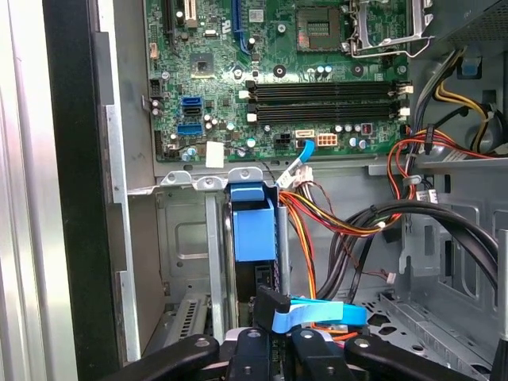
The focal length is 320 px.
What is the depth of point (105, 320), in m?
0.141
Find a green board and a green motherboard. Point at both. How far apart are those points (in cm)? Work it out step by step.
Green board: pixel (210, 81), depth ≈ 29.1 cm
Green motherboard: pixel (248, 75), depth ≈ 29.3 cm
Difference in the image plane ≈ 3.5 cm
Depth difference = 29.3 − 29.1 = 0.2 cm
Total distance = √(difference in the image plane² + depth difference²) = √(3.5² + 0.2²) = 3.5 cm
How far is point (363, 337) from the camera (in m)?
0.110
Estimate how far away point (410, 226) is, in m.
0.270
